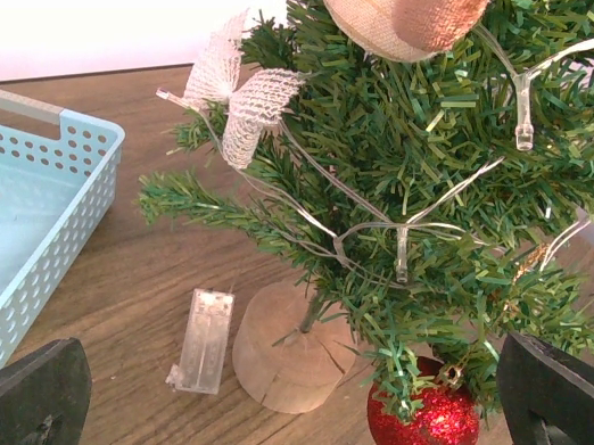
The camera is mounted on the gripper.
[request] Determine the left-right offset of the tree from the fingertips. Give it in m.
[reply] right by 0.042 m
[request] Should the hand be moved left or right to match up with the red glitter ball?
[reply] right
[request] up or down in the cam view to aim at the red glitter ball
[reply] down
[request] Say whether I should move up or down, in my camera's view, to point at the tree.
[reply] up
[request] Distance the end effector must still advance to draw level with the red glitter ball (m)?
[reply] 0.050 m
